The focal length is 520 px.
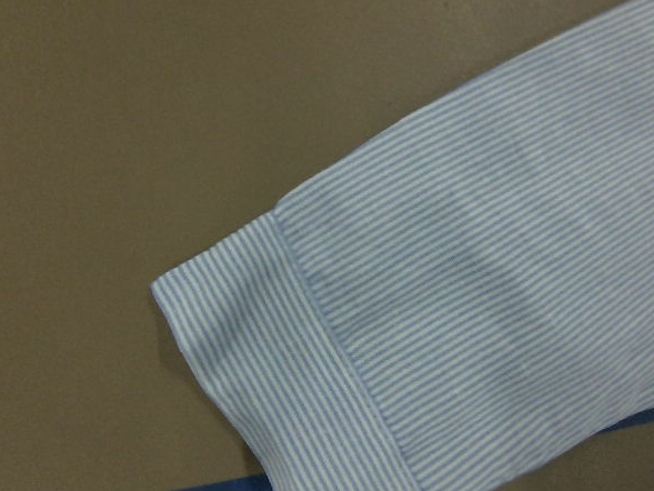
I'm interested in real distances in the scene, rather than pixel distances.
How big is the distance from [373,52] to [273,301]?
0.293ft

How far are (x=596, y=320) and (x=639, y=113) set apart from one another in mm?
79

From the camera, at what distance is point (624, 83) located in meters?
0.192

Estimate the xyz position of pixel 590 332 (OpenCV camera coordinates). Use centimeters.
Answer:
(9.2, 3.0, 18.0)

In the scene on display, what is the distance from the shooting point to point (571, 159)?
18.4 centimetres

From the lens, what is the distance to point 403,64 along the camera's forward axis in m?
0.176

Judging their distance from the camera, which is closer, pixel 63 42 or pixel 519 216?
pixel 63 42

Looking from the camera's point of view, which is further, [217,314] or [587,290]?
[587,290]

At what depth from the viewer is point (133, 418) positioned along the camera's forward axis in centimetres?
15.7

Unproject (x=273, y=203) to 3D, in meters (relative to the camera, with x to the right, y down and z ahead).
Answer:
(-0.017, -0.013, 0.167)

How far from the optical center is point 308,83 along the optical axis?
0.169 m

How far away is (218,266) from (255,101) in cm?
5.4

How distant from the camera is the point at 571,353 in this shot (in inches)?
7.02

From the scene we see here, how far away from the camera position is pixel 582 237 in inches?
7.19

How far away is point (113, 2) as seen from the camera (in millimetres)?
157

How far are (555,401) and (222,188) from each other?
0.133 meters

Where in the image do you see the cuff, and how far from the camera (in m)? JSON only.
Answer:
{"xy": [290, 389], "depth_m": 0.162}
